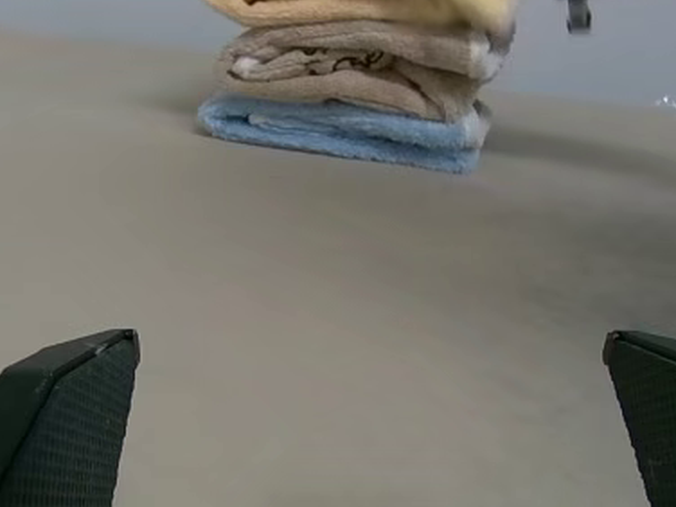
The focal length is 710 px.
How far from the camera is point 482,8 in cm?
34.7

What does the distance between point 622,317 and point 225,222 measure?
16.0 cm

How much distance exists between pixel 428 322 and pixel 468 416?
5.1 cm

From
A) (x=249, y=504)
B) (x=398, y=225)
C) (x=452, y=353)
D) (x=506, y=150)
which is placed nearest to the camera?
(x=249, y=504)

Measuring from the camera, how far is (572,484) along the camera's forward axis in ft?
0.562

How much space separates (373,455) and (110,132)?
0.292 m

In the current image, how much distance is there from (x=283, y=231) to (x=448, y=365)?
108 millimetres

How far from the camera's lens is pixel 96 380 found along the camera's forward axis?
0.275ft

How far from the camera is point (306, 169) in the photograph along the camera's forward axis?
37.8 cm

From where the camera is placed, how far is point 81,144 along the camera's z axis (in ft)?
1.229

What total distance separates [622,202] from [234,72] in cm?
22.0

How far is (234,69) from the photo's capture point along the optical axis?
1.282 feet

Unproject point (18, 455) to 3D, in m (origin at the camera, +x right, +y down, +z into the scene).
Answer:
(-0.030, 0.019, 0.064)

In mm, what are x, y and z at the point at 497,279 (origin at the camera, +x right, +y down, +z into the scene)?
(61, 10, 277)

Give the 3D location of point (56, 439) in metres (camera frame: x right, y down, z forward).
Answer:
(-0.029, 0.019, 0.071)

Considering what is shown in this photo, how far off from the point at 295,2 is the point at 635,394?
31.9cm

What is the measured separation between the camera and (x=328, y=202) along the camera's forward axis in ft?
1.105

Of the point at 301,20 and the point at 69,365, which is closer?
the point at 69,365

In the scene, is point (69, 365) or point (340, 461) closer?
point (69, 365)

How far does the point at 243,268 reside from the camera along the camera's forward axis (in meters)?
0.258

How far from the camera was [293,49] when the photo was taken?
38.6 cm

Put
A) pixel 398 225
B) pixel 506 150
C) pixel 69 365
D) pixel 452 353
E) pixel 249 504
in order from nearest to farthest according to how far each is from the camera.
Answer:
pixel 69 365, pixel 249 504, pixel 452 353, pixel 398 225, pixel 506 150

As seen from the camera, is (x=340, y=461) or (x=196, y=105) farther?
(x=196, y=105)
